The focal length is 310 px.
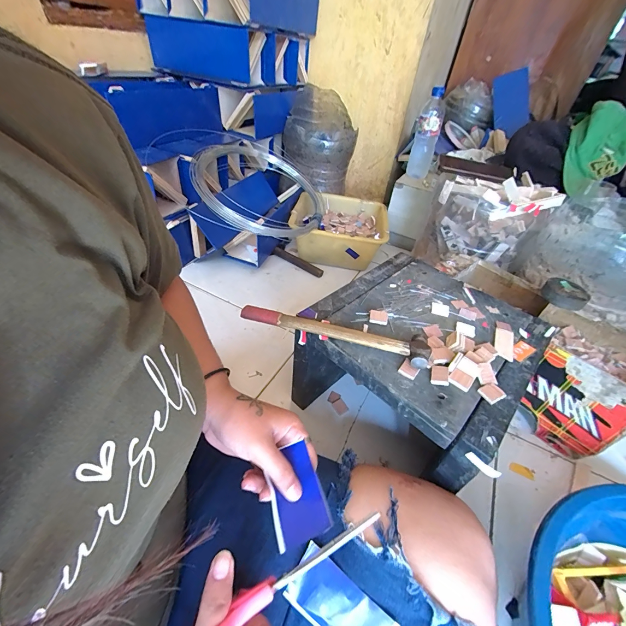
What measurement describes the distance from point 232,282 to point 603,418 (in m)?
0.765

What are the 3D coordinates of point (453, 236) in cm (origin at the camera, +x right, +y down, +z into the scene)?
(32.3, -17.5, 70.4)

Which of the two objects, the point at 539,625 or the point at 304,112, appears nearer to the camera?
the point at 539,625

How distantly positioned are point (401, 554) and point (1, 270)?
1.089ft

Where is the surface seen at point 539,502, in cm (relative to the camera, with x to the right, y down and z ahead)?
(34.7, 28.9, 46.9)

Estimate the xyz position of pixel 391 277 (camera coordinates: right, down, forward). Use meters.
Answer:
(0.133, -0.059, 0.515)

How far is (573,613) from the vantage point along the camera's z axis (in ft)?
1.048

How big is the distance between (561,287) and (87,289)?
2.049 feet

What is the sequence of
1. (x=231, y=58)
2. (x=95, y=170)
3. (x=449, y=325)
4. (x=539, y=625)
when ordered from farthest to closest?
(x=231, y=58), (x=449, y=325), (x=539, y=625), (x=95, y=170)

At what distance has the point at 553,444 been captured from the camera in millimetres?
532

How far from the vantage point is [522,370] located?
0.387m

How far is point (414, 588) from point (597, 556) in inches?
12.13

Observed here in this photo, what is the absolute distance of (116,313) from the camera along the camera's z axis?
163mm

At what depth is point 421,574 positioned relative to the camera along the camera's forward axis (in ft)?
0.852

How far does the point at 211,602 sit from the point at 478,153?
1.207 metres

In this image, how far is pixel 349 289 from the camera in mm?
482

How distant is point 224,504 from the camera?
0.915 feet

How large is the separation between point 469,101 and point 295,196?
83.5 cm

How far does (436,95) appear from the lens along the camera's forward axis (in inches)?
31.82

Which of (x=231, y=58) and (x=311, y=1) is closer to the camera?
(x=231, y=58)

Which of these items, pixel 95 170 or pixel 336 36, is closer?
pixel 95 170

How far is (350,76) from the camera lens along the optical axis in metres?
1.006

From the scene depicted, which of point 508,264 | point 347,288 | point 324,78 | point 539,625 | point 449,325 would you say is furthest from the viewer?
point 324,78
